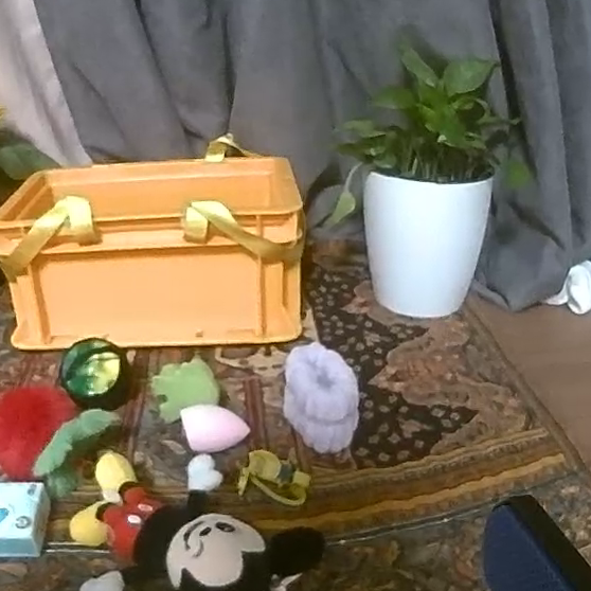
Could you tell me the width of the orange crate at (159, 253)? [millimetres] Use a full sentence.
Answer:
To fit around the orange crate at (159, 253), the fingers should spread 283 millimetres.
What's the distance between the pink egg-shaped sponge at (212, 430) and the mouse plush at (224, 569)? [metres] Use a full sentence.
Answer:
The direct distance between the pink egg-shaped sponge at (212, 430) and the mouse plush at (224, 569) works out to 0.156 metres.
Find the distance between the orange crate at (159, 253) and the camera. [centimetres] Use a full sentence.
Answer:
The range from the camera to the orange crate at (159, 253) is 60.0 centimetres.
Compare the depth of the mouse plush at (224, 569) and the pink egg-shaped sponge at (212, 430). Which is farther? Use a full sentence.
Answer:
Of the mouse plush at (224, 569) and the pink egg-shaped sponge at (212, 430), the one farther from the camera is the pink egg-shaped sponge.
